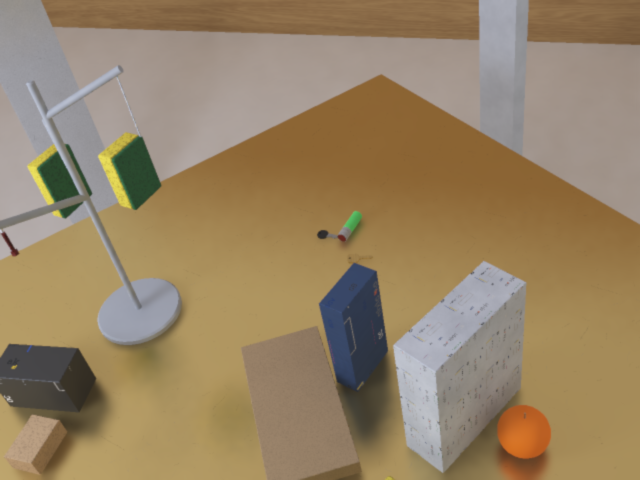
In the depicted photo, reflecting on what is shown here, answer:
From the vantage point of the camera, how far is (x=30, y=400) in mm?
1096

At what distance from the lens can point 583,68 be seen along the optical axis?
273.1 cm

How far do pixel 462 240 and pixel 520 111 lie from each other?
94.9 cm

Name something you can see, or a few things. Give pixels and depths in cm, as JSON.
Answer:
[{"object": "battery", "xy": [349, 226], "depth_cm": 128.5}]

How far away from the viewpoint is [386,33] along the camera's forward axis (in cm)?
314.2

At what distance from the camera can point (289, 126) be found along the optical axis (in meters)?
1.585

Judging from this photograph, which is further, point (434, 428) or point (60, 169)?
point (60, 169)

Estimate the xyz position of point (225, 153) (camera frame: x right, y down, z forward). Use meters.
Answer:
(-0.203, -0.185, 1.546)

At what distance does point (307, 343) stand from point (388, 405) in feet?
0.512

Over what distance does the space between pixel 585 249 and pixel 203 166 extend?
2.562ft

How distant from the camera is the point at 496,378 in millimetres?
923

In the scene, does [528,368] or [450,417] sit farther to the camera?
[528,368]

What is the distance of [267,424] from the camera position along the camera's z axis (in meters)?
0.994

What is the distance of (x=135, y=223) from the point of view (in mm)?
1415

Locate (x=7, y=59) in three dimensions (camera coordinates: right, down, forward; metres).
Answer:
(-0.829, -0.479, 1.913)

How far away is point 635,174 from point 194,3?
84.46 inches

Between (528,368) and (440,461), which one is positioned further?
(528,368)

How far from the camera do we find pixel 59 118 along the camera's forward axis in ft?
6.802
